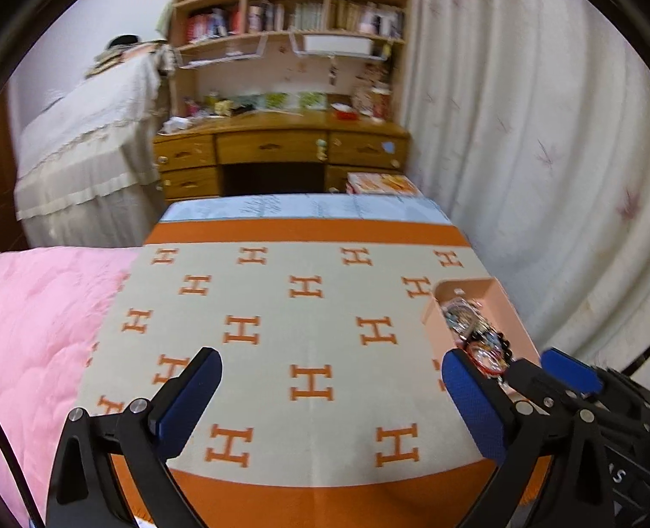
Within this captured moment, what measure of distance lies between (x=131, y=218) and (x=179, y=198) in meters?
0.301

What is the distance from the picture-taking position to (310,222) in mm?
513

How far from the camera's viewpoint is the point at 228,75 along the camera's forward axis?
1.195m

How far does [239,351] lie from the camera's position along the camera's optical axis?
294mm

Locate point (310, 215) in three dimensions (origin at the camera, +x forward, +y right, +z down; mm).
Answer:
(535, -29, -100)

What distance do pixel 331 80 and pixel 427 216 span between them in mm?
922

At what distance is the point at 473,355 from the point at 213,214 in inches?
21.65

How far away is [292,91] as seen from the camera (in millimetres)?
1302

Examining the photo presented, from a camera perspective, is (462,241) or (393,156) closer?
(462,241)

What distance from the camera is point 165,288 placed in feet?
1.193

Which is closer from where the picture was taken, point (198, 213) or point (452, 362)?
point (452, 362)

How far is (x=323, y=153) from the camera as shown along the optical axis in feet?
3.457

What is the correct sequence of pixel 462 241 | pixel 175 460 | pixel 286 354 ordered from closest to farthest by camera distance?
pixel 175 460
pixel 286 354
pixel 462 241

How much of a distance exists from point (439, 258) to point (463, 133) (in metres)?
0.488

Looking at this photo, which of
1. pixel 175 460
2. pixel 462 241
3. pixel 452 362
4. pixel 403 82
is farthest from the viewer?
pixel 403 82

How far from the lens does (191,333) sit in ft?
1.009

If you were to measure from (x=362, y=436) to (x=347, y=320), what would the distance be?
0.502 feet

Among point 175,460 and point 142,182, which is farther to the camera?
point 142,182

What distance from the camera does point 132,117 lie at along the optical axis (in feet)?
2.899

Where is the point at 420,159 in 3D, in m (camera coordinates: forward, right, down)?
(0.992, 0.397, -0.444)

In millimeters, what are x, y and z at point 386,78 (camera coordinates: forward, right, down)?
(1156, 332, -1030)

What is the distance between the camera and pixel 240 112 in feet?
4.078

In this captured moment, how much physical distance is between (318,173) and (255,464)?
3.688ft
